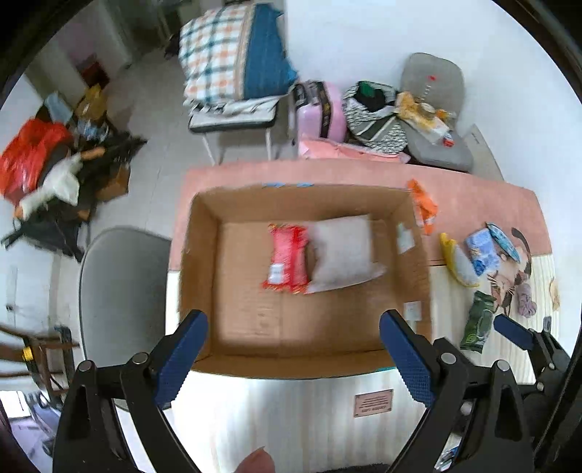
- Give me the depth of point (338, 411). I need it in cm. Roughly is fine.
- 31 cm from the camera.
- What's the z-distance of point (141, 246) from the camera (cm)? Roughly is fine.
- Looks like 40 cm.
- For this image, determine the depth of the tabletop at (276, 411). I need it in cm. Roughly is fine.
- 32 cm.
